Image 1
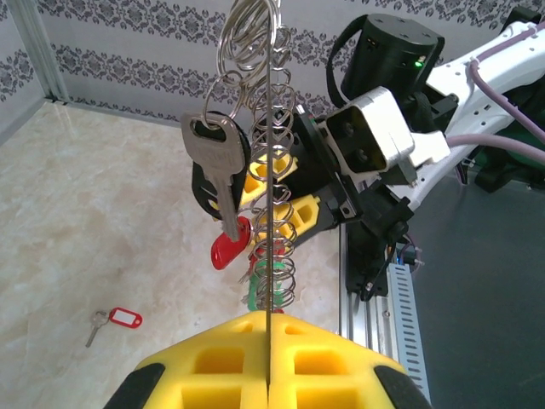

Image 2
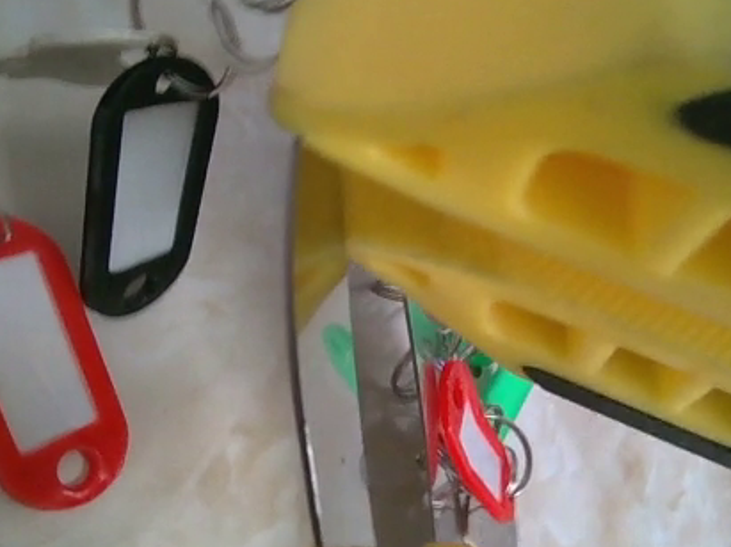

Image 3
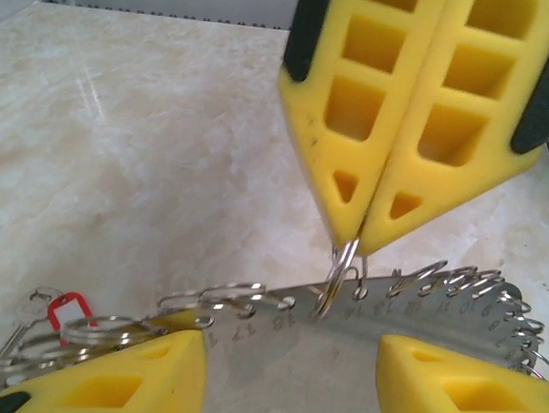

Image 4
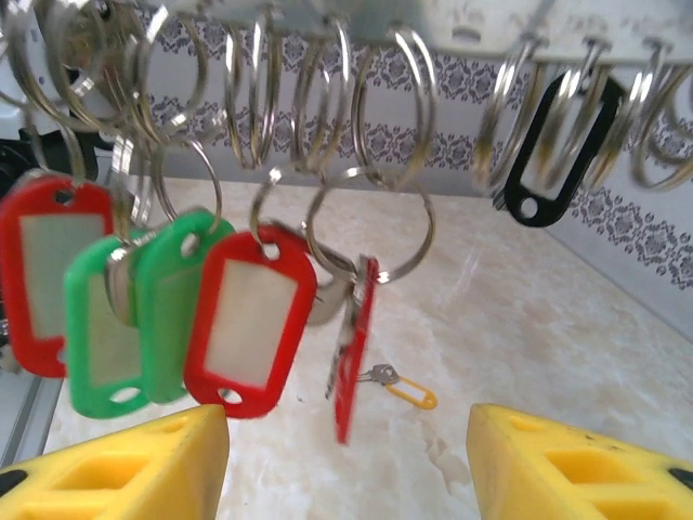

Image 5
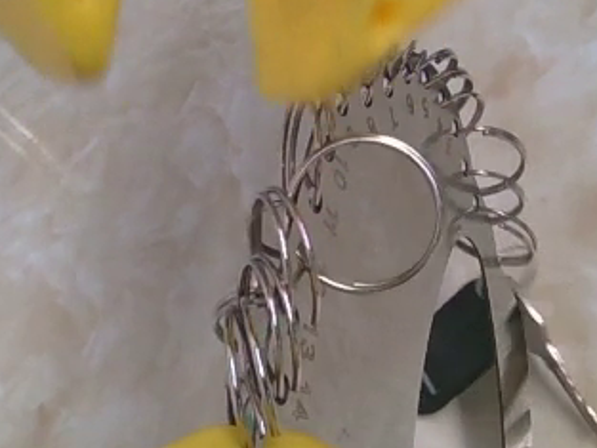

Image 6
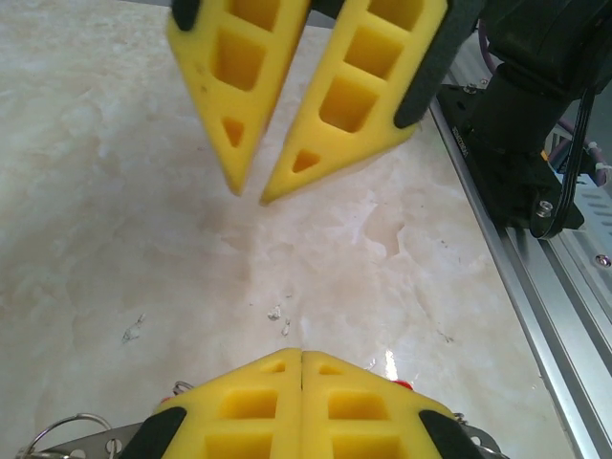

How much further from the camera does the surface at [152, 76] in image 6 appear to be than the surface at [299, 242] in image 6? 4.5 in
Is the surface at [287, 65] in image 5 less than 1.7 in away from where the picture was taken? nope
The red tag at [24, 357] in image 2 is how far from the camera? 4.5 in
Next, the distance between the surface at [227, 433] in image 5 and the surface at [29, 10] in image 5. 2.1 in
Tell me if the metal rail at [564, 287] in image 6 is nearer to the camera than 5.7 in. nope
